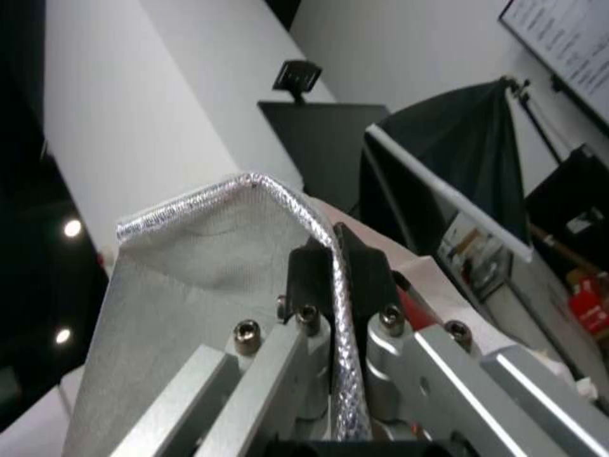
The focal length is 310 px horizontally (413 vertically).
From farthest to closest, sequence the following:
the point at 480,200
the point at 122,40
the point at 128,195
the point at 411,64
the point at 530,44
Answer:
the point at 411,64 > the point at 530,44 > the point at 128,195 > the point at 122,40 > the point at 480,200

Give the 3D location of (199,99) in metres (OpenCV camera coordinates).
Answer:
(-0.388, -0.365, 1.126)

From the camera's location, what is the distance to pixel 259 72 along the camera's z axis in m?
1.514

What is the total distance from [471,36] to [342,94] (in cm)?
105.1

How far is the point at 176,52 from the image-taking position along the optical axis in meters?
1.186

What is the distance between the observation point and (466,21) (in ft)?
6.956

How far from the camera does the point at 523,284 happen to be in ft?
5.360

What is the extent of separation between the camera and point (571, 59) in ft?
5.790

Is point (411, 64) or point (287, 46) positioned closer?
point (287, 46)

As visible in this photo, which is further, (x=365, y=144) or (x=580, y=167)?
(x=580, y=167)

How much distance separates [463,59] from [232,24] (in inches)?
63.92

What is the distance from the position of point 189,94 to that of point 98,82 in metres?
0.701

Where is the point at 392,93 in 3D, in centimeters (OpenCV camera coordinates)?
(71.6, -85.8, 252.7)

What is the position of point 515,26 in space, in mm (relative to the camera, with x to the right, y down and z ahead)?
(1304, -960, 1883)

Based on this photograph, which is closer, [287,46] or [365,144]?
[365,144]

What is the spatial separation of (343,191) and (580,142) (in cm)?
189.8

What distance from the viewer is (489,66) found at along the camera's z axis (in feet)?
6.900

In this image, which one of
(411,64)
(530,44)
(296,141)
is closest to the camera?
(296,141)

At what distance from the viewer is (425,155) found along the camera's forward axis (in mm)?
1138

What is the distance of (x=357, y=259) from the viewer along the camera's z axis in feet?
0.388

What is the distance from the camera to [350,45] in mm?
2641

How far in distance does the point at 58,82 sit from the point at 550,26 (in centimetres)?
287.5

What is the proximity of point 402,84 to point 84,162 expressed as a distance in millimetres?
2255
